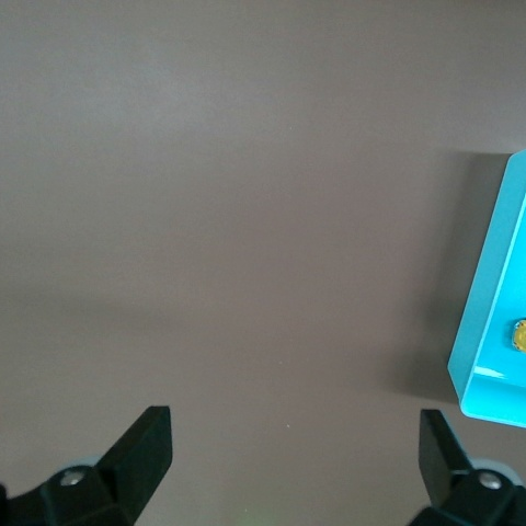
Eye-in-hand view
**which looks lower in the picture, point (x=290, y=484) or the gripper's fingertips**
point (x=290, y=484)

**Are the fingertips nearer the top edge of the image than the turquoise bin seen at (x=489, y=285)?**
no

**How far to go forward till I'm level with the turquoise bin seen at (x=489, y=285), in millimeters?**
311 mm

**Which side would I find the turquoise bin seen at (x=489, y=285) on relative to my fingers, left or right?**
right

